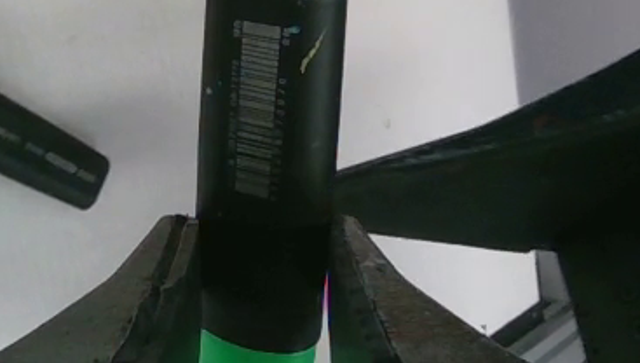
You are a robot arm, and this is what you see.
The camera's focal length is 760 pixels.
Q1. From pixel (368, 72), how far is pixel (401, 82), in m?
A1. 0.029m

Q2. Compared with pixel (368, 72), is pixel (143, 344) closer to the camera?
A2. yes

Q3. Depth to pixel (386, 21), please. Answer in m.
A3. 0.432m

